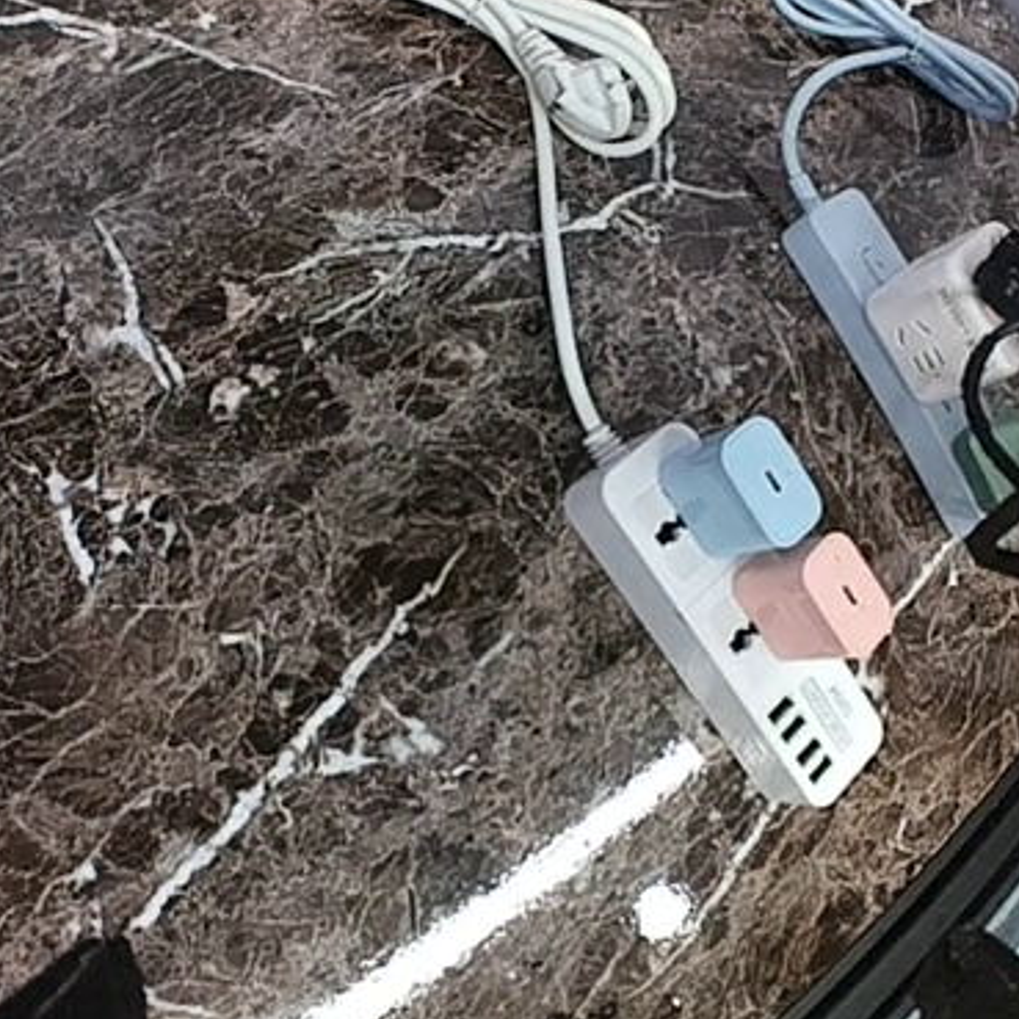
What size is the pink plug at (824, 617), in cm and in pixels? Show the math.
Real size: about 4.4 cm
Opposite edges: (782, 553), (853, 659)
Size in pixels = sqrt((853 - 782)^2 + (659 - 553)^2) = 128 px
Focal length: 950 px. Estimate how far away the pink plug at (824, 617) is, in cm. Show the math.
Distance = focal length * real size / size in pixels = 950 * 4.4 / 128 = 32.7 cm
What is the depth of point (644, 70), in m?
0.35
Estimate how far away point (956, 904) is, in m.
0.40
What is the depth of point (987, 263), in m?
0.33
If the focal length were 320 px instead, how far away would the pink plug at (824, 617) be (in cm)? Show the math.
Distance = focal length * real size / size in pixels = 320 * 4.4 / 128 = 11.0 cm
